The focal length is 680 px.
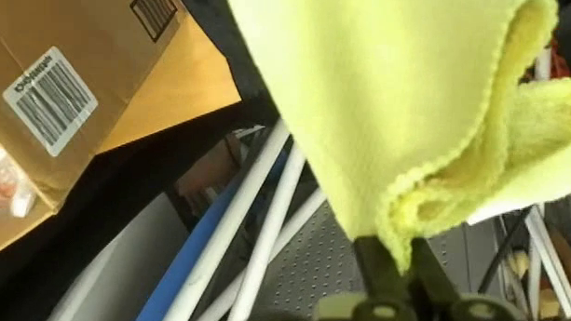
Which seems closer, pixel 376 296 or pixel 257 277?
pixel 376 296

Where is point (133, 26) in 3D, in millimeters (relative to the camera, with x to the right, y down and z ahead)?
(-129, -113, 580)

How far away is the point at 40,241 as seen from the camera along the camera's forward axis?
86.8 cm

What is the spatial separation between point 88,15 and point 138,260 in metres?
1.146

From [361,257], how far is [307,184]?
4.278 feet

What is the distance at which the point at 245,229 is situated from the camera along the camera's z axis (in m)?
1.286

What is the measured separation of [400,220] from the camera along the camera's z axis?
15.7cm

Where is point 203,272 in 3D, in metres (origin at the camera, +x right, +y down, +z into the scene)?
(-0.127, 0.173, 1.043)

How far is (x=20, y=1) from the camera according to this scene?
0.467m

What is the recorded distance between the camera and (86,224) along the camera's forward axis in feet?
3.053

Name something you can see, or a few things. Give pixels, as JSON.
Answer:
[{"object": "yellow-green cloth", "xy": [360, 38]}]

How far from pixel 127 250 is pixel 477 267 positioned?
0.794 m

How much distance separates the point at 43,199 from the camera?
1.375 ft

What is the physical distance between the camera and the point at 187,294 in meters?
1.019

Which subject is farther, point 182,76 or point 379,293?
point 182,76

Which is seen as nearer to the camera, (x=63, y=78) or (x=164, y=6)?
(x=63, y=78)

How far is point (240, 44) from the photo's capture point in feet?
2.212

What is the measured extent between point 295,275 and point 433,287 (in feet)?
3.911
